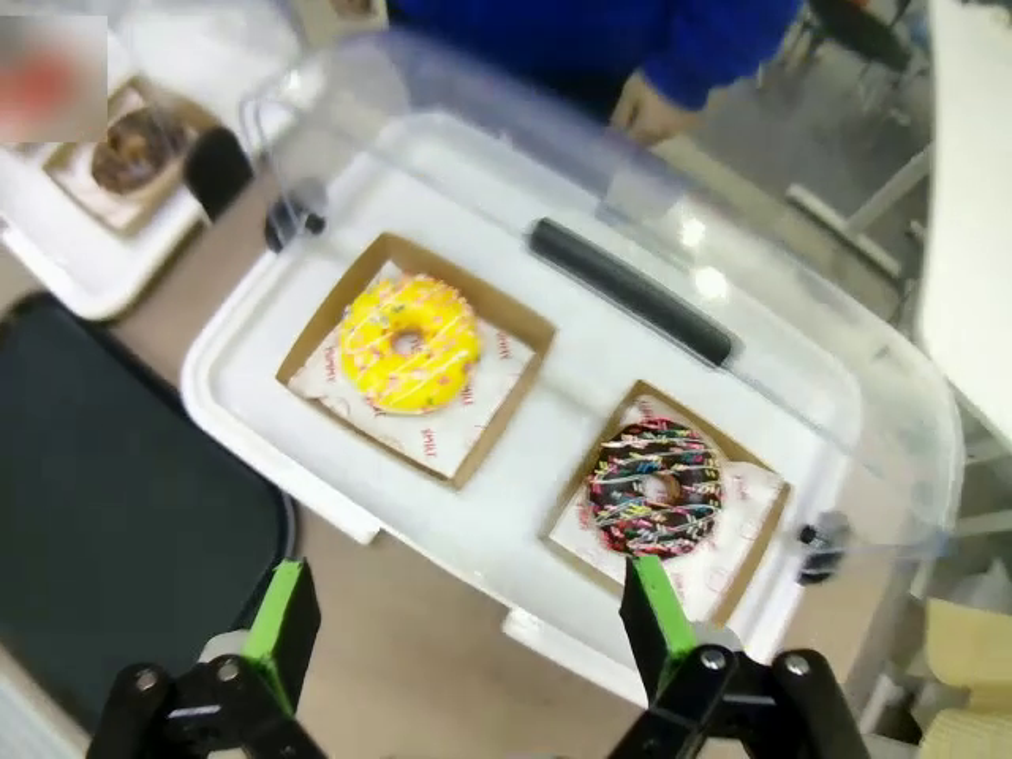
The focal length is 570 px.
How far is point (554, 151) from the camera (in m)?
0.235
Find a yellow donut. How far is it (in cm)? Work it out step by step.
Position in the image: (419, 307)
Opposite edges: (340, 355), (477, 335)
Size in the image = √((477 - 340)² + (355 - 335)²) = 138 px
Physical size ≈ 8.9 cm
Distance = focal length × physical size / size in the image = 570 × 8.9 / 138 = 36.8 cm
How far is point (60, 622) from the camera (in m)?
0.311
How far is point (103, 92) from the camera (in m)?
0.411
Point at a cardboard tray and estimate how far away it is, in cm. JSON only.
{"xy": [508, 315], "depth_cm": 38.2}
